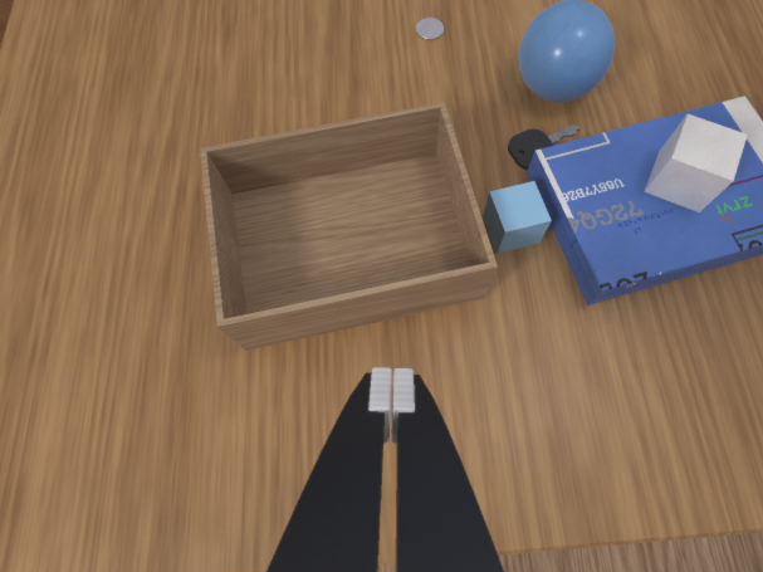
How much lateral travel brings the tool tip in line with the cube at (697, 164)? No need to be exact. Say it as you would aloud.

Right by fifteen centimetres

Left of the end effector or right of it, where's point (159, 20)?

Left

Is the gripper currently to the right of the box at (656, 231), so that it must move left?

No

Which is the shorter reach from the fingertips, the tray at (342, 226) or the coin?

The tray

